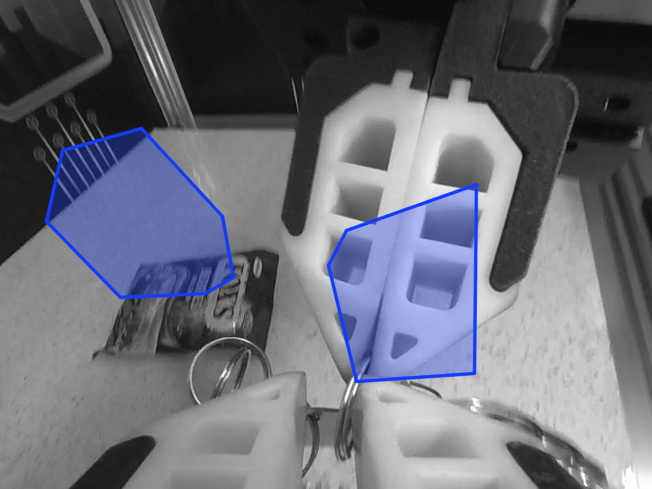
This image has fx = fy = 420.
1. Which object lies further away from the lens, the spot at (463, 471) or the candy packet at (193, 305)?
The candy packet at (193, 305)
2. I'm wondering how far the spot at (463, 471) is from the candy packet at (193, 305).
Approx. 378 mm
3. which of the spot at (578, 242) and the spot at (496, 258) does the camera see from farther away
The spot at (578, 242)
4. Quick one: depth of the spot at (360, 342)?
Approx. 88 mm
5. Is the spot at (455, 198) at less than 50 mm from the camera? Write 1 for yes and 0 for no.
0
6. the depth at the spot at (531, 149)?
Approx. 76 mm
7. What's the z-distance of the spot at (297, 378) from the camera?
Approx. 85 mm
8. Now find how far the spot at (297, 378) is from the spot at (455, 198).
Approx. 47 mm
